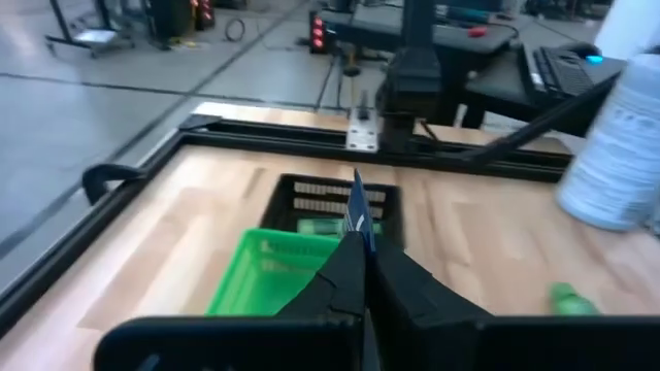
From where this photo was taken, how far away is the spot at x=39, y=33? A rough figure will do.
3.9 metres
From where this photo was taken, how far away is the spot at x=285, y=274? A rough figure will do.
0.4 metres
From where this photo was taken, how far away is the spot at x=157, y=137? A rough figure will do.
2.3 metres
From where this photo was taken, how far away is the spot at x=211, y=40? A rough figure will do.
4.2 metres
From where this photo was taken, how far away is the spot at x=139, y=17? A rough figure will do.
4.1 metres
